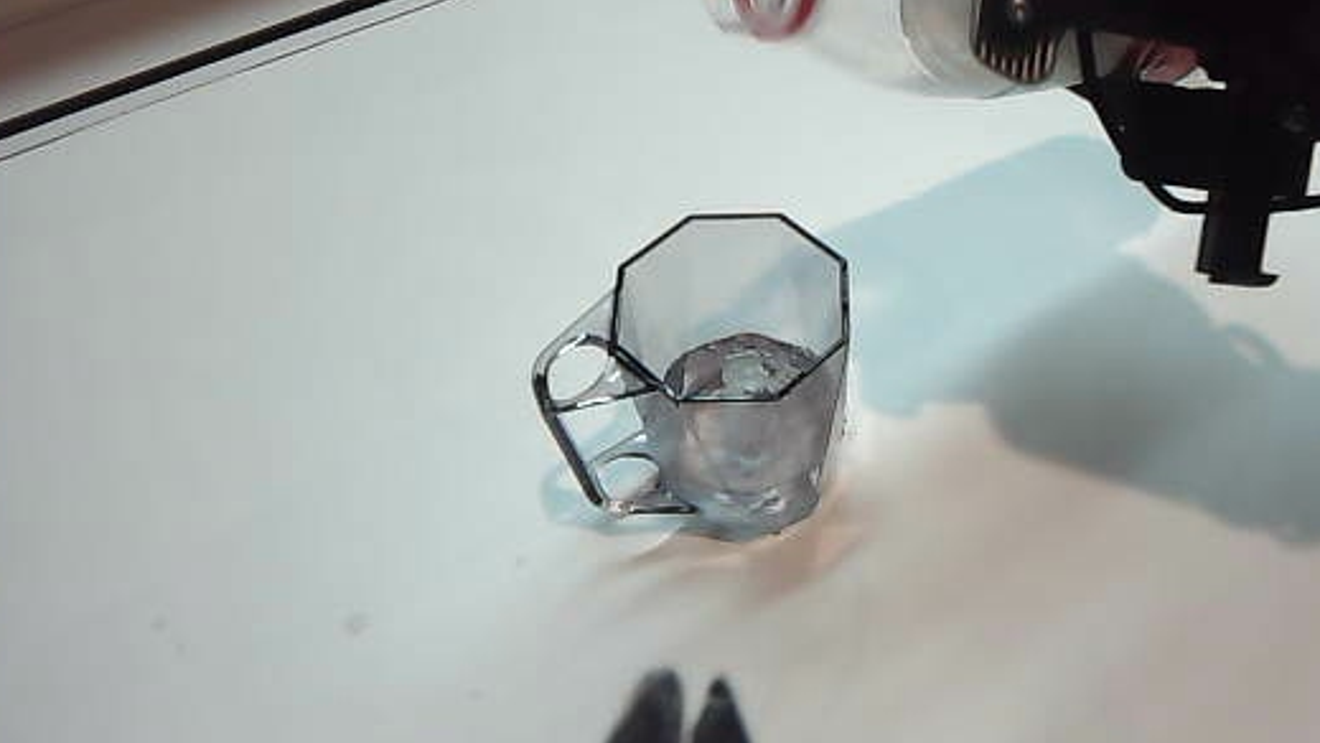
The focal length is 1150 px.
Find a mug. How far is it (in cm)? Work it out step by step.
Pixel: (705, 416)
Edge pixels: (543, 351), (843, 384)
Span in the image = √((843 − 543)² + (384 − 351)²) = 302 px
True span ≈ 9.8 cm
Distance from the camera = focal length × true span / span in the image = 1150 × 9.8 / 302 = 37.3 cm
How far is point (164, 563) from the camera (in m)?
0.435
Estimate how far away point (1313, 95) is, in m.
0.305
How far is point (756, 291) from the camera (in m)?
0.421
